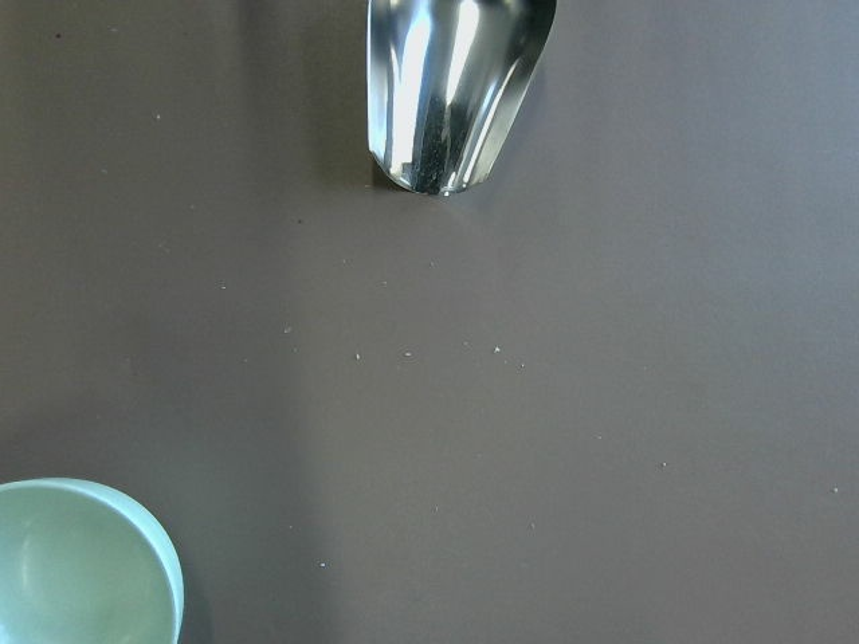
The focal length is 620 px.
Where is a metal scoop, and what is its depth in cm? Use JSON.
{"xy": [451, 63], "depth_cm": 33.5}
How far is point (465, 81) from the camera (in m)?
0.336
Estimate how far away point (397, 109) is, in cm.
33.3
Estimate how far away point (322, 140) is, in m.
0.353
